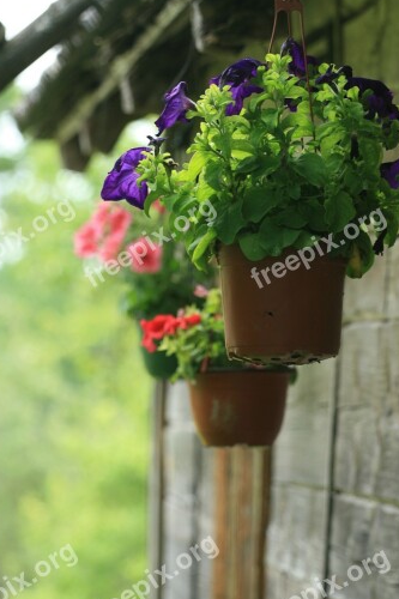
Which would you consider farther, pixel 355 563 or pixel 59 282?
pixel 59 282

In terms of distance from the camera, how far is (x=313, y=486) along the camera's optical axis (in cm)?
666

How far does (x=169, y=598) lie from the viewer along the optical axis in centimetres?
927

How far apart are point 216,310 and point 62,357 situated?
103 ft

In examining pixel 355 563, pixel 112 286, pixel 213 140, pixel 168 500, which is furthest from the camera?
pixel 112 286

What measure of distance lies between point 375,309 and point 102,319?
20.5 m

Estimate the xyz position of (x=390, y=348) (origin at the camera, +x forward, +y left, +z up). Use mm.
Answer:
(5880, -535, -136)

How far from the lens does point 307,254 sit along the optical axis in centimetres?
445

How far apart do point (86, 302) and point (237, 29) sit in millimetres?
22450

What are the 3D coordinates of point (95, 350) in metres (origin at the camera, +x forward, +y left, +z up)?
(28.75, 1.43, -0.70)

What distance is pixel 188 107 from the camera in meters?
4.72

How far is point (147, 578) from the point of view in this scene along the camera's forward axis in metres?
9.53

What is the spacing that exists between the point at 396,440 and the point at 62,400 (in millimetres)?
34551

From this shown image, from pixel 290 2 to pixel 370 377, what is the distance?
1701 mm

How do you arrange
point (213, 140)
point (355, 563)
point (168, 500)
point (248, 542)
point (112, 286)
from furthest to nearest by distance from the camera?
point (112, 286) > point (168, 500) > point (248, 542) > point (355, 563) > point (213, 140)

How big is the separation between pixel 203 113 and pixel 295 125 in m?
0.19

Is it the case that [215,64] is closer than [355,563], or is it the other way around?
[355,563]

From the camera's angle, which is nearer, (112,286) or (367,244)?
(367,244)

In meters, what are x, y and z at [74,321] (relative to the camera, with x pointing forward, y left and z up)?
(27.57, 1.64, -0.29)

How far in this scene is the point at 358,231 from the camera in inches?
178

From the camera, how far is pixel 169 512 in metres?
9.42

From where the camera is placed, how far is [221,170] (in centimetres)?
429

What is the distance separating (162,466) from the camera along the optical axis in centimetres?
968
